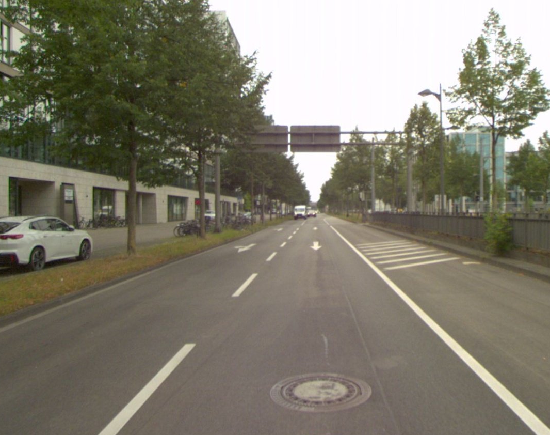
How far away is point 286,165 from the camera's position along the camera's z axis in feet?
208

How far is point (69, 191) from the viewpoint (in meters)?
36.1

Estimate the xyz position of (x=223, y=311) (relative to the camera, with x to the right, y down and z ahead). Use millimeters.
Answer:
(-823, 1554, 7939)

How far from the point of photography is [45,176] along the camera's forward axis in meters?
34.2

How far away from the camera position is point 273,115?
1775 inches

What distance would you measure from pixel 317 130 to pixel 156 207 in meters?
32.6

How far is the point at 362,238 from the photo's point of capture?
24.1 meters

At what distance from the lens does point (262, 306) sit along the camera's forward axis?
27.2 feet

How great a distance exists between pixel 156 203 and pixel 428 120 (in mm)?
40433

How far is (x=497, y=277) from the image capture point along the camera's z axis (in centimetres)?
1031

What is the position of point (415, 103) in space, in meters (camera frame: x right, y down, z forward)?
(7.67, -6.12, 24.72)

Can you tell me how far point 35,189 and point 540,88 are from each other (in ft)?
111

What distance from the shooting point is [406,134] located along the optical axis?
25470 millimetres

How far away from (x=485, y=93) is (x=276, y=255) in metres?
8.89

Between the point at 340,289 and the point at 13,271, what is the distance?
35.1 ft

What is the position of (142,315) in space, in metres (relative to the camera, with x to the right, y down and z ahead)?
(-2.11, 1.60, 7.89)

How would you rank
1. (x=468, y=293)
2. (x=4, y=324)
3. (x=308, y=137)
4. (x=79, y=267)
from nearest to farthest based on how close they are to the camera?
(x=4, y=324)
(x=468, y=293)
(x=79, y=267)
(x=308, y=137)

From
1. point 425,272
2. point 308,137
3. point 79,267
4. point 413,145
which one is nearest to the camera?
point 425,272

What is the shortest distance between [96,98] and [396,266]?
358 inches

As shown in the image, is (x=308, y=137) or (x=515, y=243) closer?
(x=515, y=243)

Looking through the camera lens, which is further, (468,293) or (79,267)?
(79,267)

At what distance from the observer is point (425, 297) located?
8.24 m

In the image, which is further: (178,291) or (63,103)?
(63,103)
